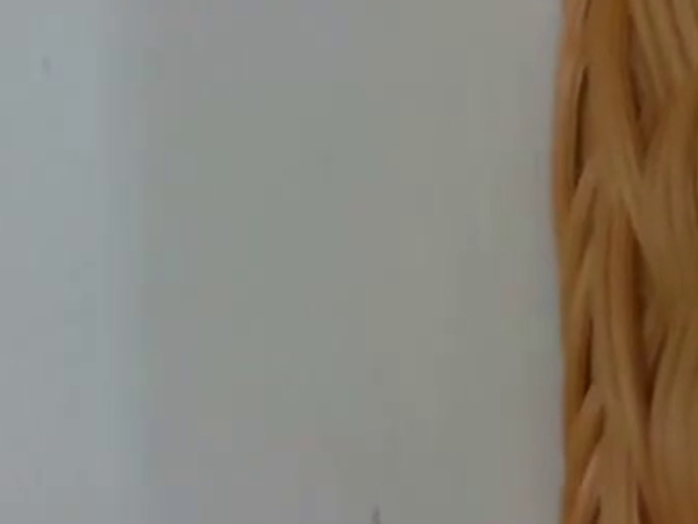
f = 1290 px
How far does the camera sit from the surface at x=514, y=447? ~15.8 cm
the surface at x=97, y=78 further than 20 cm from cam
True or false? False
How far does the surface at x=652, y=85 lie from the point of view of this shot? ~14.7 cm
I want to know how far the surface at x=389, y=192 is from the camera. ~15.4 cm
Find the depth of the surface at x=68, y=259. ~13.7 cm
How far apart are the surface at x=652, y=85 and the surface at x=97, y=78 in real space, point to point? ~6.1 cm
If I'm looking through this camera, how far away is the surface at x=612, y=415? ~14.3 cm
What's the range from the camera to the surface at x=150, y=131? ~14.2 cm
